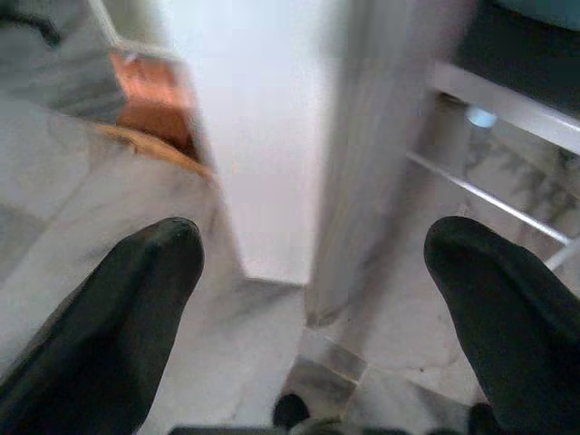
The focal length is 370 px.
the spot at pixel [366, 385] depth estimate = 66.5 cm
less depth (the spot at pixel [32, 217] vs the spot at pixel [527, 319]) = the spot at pixel [527, 319]
estimated 3D distance, the spot at pixel [527, 319] to the spot at pixel [366, 385] = 67.0 cm
which nearer the spot at pixel [435, 362] vs the spot at pixel [156, 268] = the spot at pixel [156, 268]
the spot at pixel [156, 268] ↔ the spot at pixel [435, 362] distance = 72.4 cm
closest to lens, the spot at pixel [220, 422] or the spot at pixel [478, 120] = the spot at pixel [220, 422]
